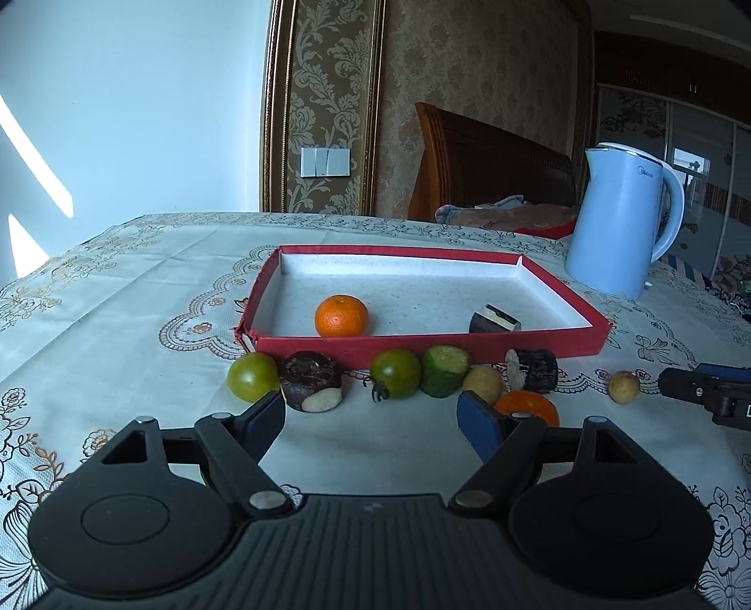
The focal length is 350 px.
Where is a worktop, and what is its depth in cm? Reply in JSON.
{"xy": [141, 291], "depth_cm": 34.2}
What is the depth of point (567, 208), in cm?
188.5
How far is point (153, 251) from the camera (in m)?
0.462
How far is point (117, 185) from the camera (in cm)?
69.7
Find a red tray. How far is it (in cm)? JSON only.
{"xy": [423, 345], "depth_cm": 24.6}
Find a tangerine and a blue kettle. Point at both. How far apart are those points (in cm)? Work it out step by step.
Tangerine: pixel (341, 316), depth: about 26.7 cm
Blue kettle: pixel (620, 221), depth: about 41.7 cm
Offset in the image plane: about 41.9 cm
Depth offset = 41.7 - 26.7 = 15.0 cm
Total distance = sqrt(offset in the image plane^2 + depth offset^2) = sqrt(41.9^2 + 15.0^2) = 44.5 cm
